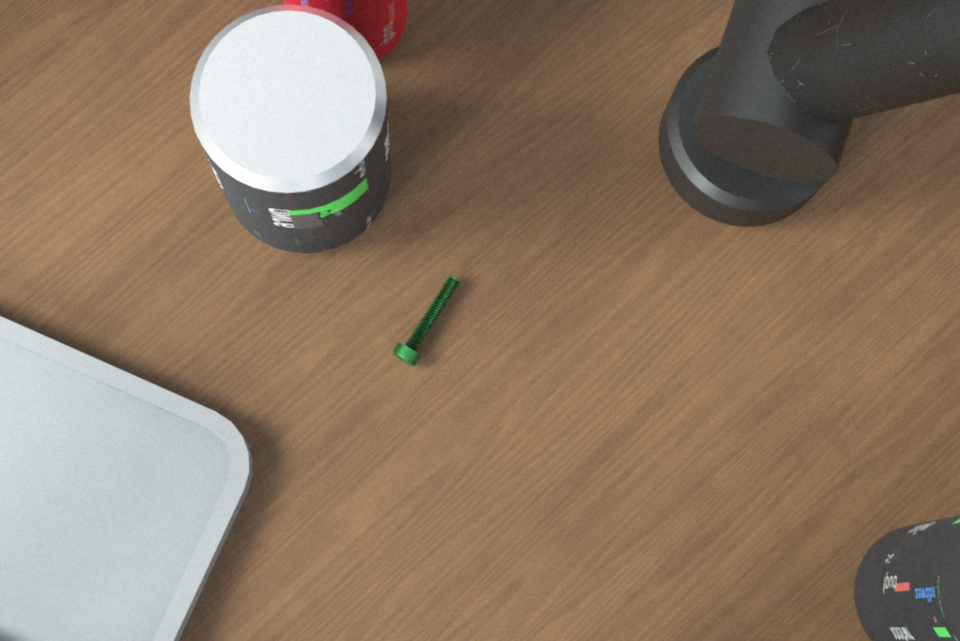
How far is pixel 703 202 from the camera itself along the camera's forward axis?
0.704 metres

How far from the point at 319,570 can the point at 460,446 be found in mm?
79

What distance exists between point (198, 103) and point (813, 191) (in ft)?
0.859

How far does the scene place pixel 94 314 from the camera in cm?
70.5

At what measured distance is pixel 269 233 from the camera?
0.682 metres

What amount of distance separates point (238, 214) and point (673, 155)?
18.6 cm

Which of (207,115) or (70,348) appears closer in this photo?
(207,115)

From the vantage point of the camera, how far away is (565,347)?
2.329 ft

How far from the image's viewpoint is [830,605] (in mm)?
693

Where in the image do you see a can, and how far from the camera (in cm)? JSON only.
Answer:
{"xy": [295, 127], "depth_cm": 61.0}

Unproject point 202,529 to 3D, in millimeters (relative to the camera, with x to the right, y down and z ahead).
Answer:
(-117, 88, 687)

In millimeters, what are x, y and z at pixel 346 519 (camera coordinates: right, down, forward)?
(-56, 84, 693)

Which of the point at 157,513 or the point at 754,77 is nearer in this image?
the point at 754,77

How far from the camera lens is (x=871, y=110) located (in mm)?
587

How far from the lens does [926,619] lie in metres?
0.601

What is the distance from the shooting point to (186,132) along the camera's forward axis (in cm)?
72.2

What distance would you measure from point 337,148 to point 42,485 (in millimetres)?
203

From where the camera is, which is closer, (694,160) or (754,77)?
(754,77)
